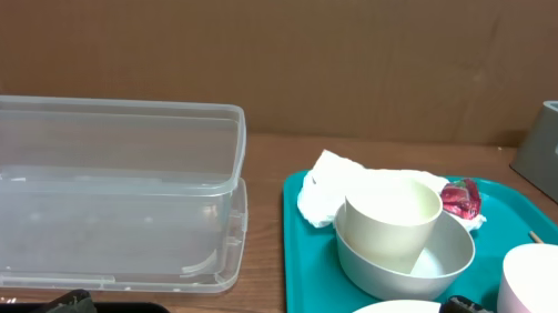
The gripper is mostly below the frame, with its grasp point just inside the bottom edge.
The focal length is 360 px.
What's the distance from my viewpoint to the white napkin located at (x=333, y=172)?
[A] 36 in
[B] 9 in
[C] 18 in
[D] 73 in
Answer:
C
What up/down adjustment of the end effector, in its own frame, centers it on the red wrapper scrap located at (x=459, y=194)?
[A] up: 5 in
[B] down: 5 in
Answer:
B
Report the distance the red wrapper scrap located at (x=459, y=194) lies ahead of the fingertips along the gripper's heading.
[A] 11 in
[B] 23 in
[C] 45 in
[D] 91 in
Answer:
A
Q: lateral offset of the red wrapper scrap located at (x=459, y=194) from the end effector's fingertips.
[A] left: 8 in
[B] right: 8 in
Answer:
B
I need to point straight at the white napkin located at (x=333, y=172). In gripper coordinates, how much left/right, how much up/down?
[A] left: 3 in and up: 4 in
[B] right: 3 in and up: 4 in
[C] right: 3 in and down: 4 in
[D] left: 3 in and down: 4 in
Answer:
C
